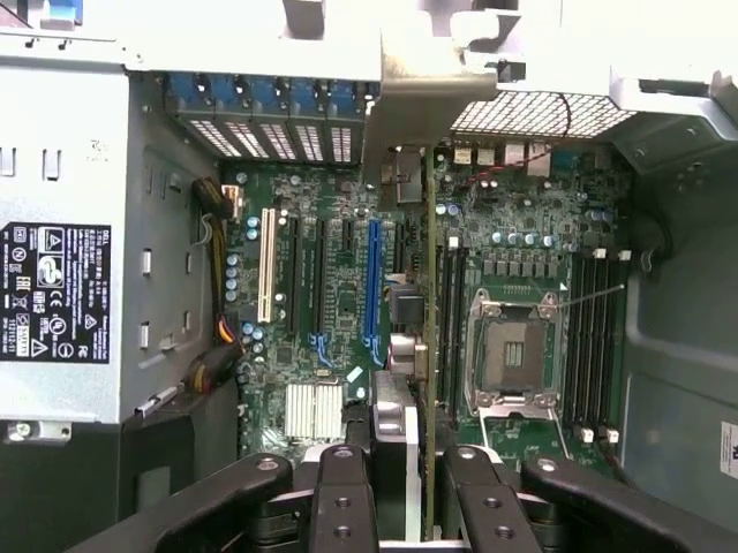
**Please identify which of the surface at 162,467 and the surface at 605,257 is nearest the camera. Answer in a sentence.**
For the surface at 162,467 versus the surface at 605,257, closer to the camera is the surface at 162,467.

**Q: distance between the surface at 654,414 and the surface at 539,19 (centimetres)? Answer in a sentence.**
Measured point to point, the surface at 654,414 and the surface at 539,19 are 33.2 cm apart.

**camera to the surface at 195,57 distance pls
Report lengths in centimetres. Answer in a sentence.**
The surface at 195,57 has a depth from the camera of 20.4 cm.

**Guess how far the surface at 703,349 is from the lens. Report lengths in centimetres. Answer in a sentence.**
The depth of the surface at 703,349 is 28.9 cm.

**Let me know the depth of the surface at 520,183. Report lengths in centimetres. Answer in a sentence.**
The surface at 520,183 sits 36.2 cm from the camera.

**For the log: distance between the surface at 703,349 and the surface at 162,467 (centimetres)? Answer in a sentence.**
The real-world distance between the surface at 703,349 and the surface at 162,467 is approximately 33.1 cm.

**In this image, is the surface at 539,19 over 88 cm away from the camera? (Y/N)**
N

**Find the depth of the surface at 654,414. Report lengths in centimetres. Answer in a sentence.**
From the viewpoint of this photo, the surface at 654,414 is 33.2 cm away.

